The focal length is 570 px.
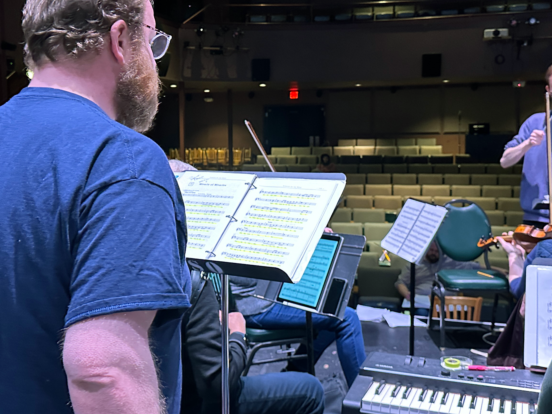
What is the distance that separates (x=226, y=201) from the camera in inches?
55.9

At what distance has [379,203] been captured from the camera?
815cm

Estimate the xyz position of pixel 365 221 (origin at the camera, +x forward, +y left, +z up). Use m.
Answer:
(6.66, -1.05, -0.17)

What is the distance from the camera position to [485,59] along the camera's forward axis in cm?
1065

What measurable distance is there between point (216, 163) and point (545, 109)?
687 centimetres

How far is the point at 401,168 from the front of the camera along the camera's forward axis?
31.8ft

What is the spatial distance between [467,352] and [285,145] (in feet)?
34.3

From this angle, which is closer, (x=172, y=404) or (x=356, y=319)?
(x=172, y=404)

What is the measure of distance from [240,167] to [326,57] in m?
2.78

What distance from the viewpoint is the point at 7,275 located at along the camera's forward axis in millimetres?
725

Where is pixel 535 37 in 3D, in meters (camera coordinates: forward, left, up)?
(10.22, -4.65, 3.03)

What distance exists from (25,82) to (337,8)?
620 cm

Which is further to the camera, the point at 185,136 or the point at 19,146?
the point at 185,136

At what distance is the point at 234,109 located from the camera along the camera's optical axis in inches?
563

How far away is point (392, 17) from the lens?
11.2 metres

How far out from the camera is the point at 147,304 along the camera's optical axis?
2.23 feet

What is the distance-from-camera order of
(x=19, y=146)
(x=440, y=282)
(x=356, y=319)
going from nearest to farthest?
(x=19, y=146), (x=356, y=319), (x=440, y=282)

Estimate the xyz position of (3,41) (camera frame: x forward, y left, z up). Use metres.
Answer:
(7.87, 3.66, 2.22)

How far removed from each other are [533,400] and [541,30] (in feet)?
34.1

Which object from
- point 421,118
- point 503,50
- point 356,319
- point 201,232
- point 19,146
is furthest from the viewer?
point 421,118

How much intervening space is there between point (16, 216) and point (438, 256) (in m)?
4.09

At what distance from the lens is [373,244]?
5539 millimetres

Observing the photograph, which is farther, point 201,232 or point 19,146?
point 201,232
